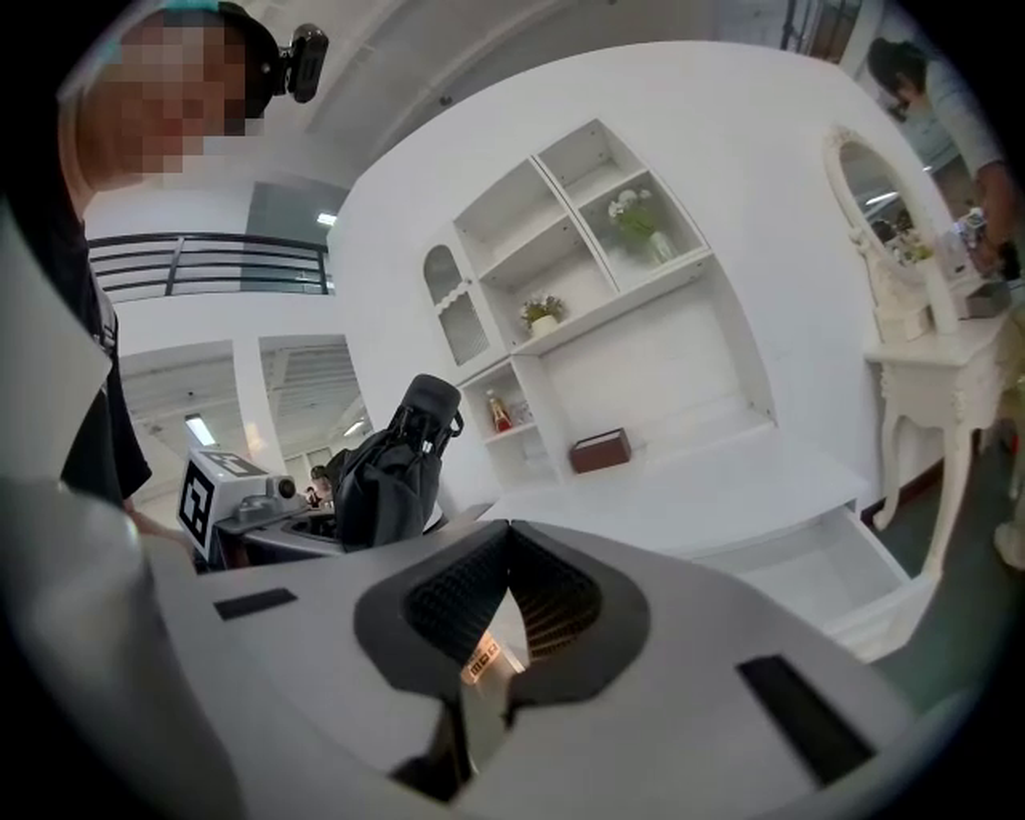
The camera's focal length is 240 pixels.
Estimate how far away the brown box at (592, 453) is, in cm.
88.1
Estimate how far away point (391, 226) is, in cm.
137.5
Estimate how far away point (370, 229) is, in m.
1.512
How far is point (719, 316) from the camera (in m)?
0.643
